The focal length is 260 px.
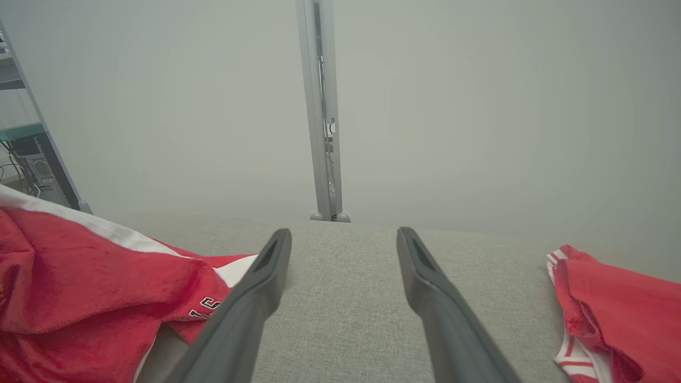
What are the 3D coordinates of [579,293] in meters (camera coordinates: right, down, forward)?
(0.225, 0.078, 0.238)

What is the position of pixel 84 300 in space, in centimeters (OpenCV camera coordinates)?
(-17.3, 6.1, 17.1)

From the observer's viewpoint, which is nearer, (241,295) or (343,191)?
(241,295)

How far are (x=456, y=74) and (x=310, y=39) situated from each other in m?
0.329

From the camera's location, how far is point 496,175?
1.981ft

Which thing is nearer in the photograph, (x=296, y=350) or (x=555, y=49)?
(x=296, y=350)

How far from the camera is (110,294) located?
182 mm

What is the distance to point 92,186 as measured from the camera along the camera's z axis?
94.5 centimetres

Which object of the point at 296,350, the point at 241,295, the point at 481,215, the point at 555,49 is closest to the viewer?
the point at 241,295

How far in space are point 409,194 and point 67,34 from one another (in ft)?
3.515

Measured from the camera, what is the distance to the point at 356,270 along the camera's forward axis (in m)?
0.313

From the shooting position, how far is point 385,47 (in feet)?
1.839

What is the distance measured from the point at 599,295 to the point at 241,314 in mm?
315

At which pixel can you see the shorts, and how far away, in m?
(80, 287), 0.172 m

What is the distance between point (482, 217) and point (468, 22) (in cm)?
42.9

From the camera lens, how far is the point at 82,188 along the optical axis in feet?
3.147

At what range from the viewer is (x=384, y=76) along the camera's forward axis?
0.584m

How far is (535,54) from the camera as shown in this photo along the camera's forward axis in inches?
19.49
